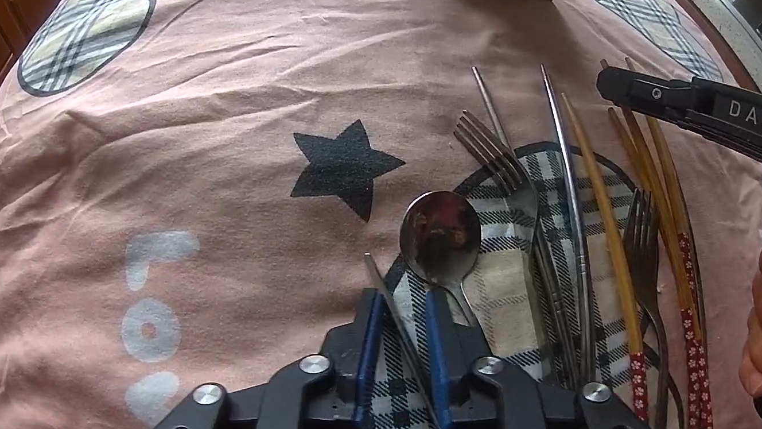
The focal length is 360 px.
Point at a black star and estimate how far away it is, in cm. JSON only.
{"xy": [342, 172], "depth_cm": 14.3}
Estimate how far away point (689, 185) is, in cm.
17.9
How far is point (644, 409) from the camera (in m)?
0.114
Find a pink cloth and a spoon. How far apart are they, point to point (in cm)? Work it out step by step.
Pink cloth: pixel (216, 119), depth ≈ 14.2 cm
Spoon: pixel (443, 234), depth ≈ 13.2 cm
Gap in the image plane ≈ 11.1 cm
Depth gap = 14.2 - 13.2 = 1.0 cm
Distance = sqrt(gap in the image plane^2 + depth gap^2) = sqrt(11.1^2 + 1.0^2) = 11.1 cm
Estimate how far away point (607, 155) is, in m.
0.173
